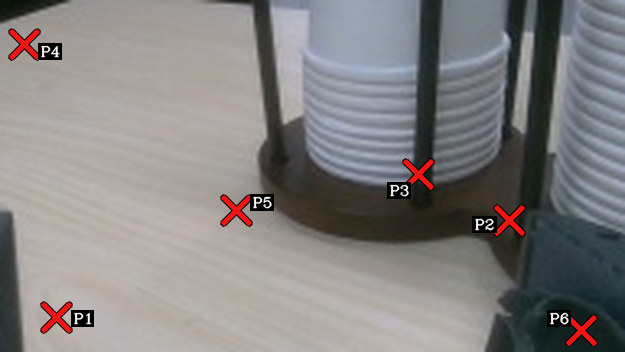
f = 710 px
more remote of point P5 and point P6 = Point P5
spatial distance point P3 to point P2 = 33 mm
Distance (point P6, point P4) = 517 mm
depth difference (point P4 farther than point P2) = 275 mm
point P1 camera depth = 224 mm
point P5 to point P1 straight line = 86 mm
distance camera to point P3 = 251 mm
